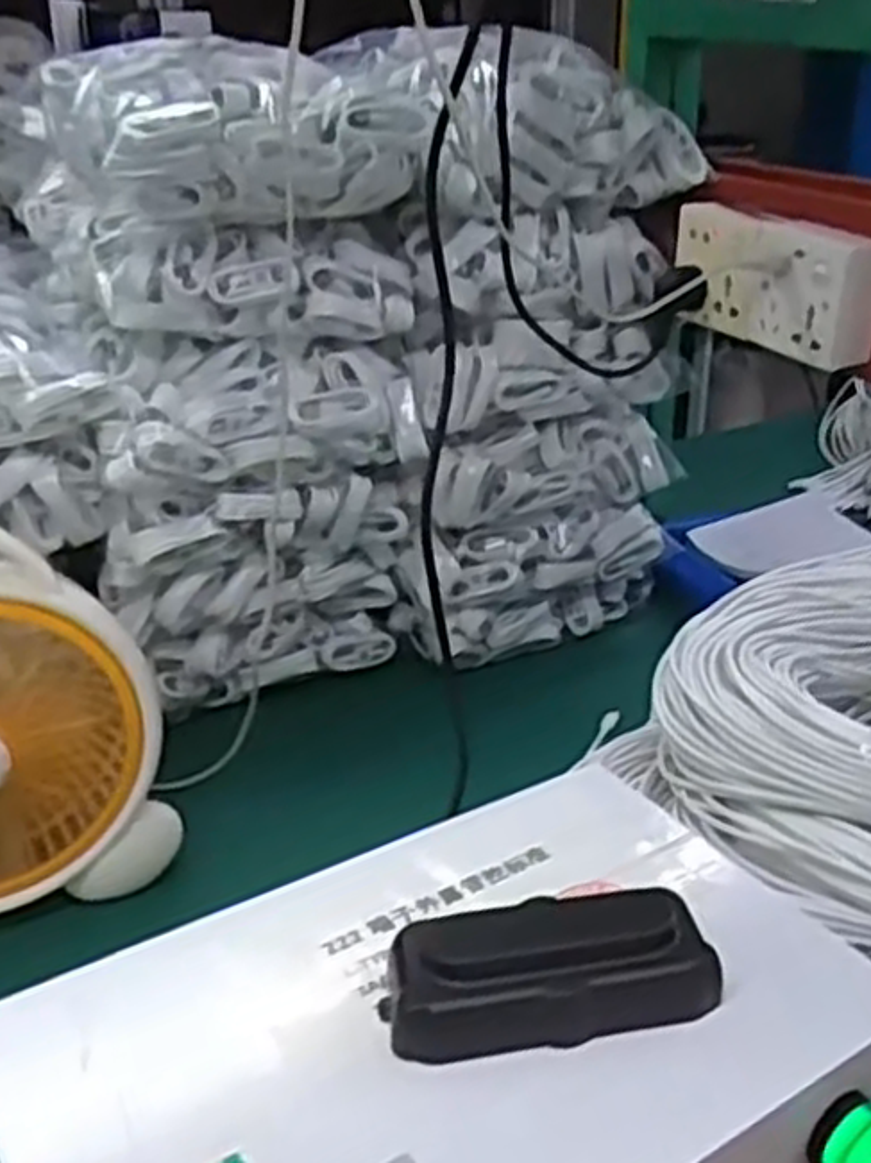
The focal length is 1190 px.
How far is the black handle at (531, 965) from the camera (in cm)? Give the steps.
Endpoints: (381, 1003), (721, 960)
True size ≈ 11.4 cm
Apparent size = √((721 - 381)² + (1003 - 960)²) = 343 px
Depth = focal length × true size / apparent size = 1190 × 11.4 / 343 = 39.6 cm
